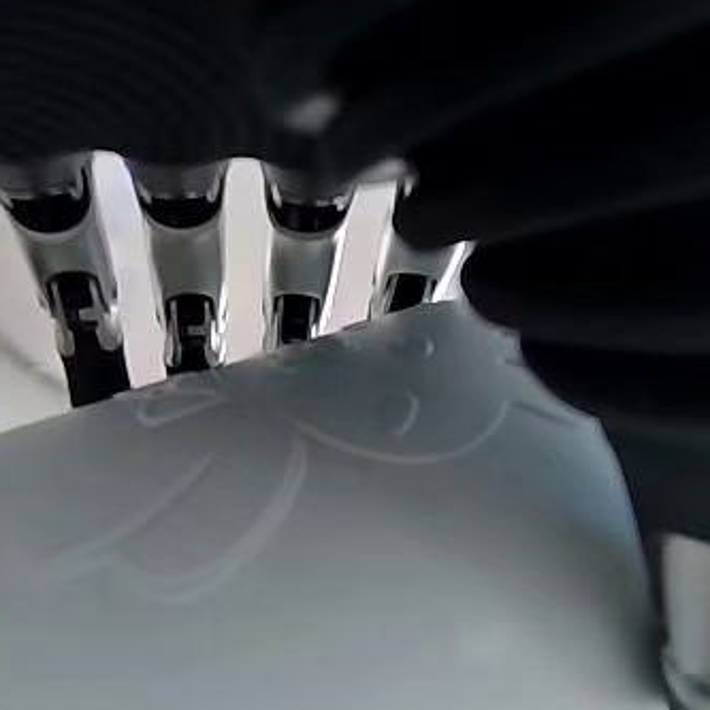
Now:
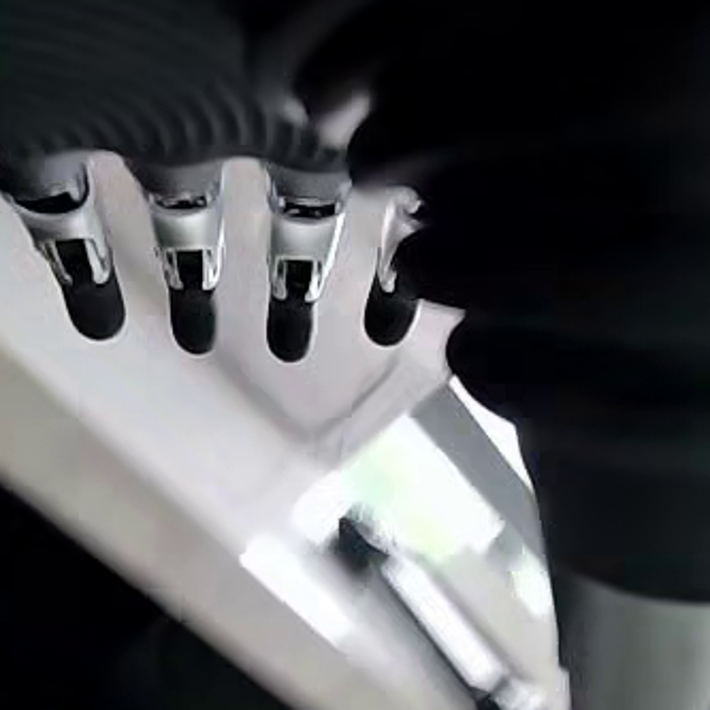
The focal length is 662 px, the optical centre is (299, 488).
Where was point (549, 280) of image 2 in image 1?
on the gripper
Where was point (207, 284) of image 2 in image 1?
on the gripper
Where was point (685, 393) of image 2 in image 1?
on the gripper
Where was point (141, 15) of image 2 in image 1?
on the gripper
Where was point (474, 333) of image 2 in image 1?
on the gripper
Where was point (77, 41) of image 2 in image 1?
on the gripper
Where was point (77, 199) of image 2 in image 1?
on the gripper
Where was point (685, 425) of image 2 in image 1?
on the gripper
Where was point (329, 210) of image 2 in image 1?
on the gripper
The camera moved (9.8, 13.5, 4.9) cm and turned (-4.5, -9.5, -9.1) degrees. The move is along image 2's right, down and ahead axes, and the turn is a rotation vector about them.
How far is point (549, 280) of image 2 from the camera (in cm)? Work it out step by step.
In image 1: it moves with the camera, so can't triangulate
Depth by eye ≈ 6.3 cm
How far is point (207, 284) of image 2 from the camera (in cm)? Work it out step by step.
In image 1: it moves with the camera, so can't triangulate
Depth by eye ≈ 17.2 cm
